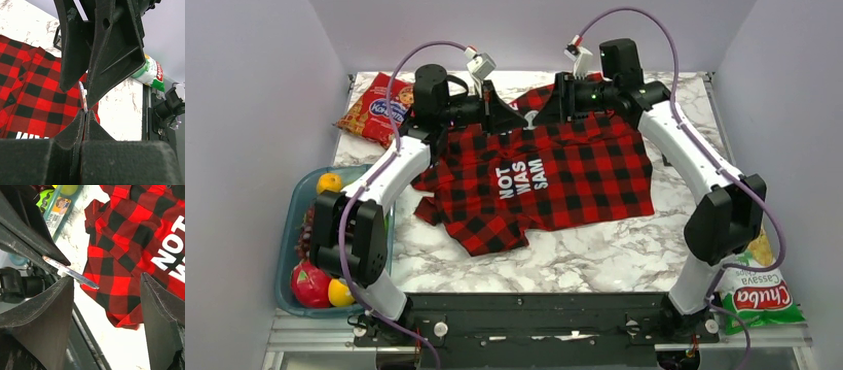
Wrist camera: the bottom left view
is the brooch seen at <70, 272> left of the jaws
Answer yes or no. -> Yes
